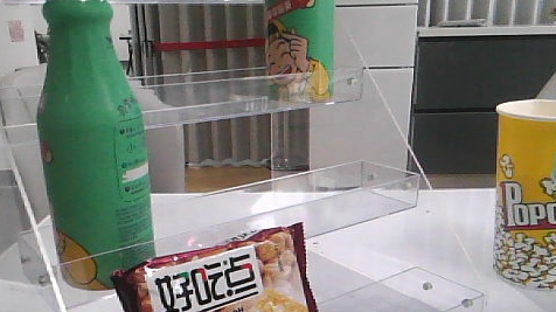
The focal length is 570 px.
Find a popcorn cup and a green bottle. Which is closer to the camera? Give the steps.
Popcorn cup: at (540, 214), depth ~ 55.8 cm
Green bottle: at (90, 123), depth ~ 34.6 cm
Depths: 34.6 < 55.8
Closer: green bottle
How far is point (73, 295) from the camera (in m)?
0.371
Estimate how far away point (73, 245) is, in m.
0.370
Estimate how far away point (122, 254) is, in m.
0.372
